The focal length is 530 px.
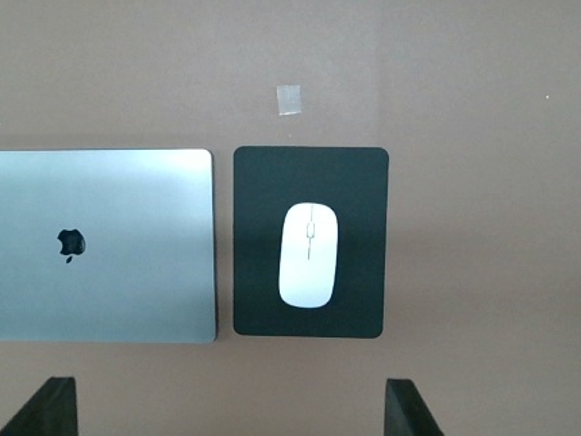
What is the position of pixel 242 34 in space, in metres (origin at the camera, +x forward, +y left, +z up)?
(0.533, 0.050, 0.191)

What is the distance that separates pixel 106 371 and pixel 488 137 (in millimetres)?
490

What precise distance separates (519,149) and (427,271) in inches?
6.30

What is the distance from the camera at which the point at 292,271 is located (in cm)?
56.6

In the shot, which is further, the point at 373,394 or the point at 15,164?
the point at 373,394

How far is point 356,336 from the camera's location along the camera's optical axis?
583 millimetres

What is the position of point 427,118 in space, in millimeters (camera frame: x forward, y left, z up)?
(547, -142, 104)

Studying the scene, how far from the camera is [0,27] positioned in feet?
1.740

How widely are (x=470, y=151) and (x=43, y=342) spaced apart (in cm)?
51.3

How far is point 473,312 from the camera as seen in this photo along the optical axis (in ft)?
1.902

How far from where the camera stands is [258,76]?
539mm

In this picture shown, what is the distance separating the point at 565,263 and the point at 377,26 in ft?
1.052

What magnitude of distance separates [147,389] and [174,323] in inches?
3.55

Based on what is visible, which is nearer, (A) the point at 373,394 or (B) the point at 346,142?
(B) the point at 346,142

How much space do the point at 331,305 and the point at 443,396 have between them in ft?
0.531

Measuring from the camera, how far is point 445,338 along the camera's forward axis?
0.584 metres

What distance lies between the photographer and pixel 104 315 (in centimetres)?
57.0

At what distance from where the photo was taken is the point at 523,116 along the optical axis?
0.547m

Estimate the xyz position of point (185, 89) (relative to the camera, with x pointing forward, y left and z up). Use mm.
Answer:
(541, 111, 135)

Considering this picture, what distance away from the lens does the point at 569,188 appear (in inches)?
22.00
